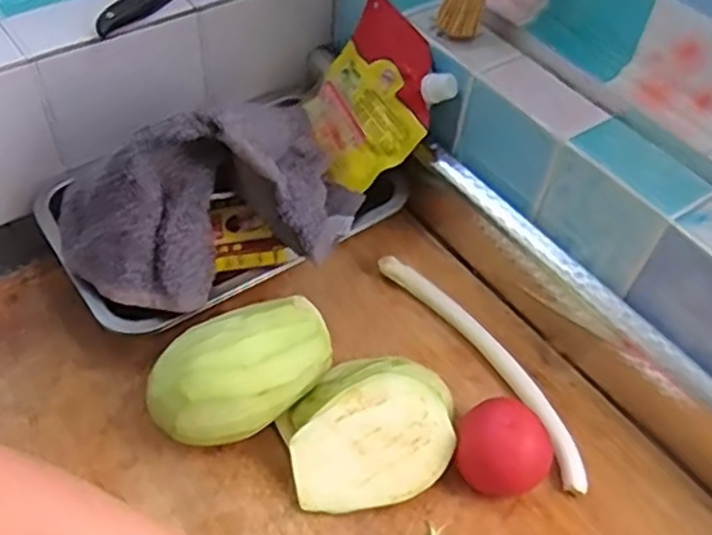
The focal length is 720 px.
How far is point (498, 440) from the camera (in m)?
0.496
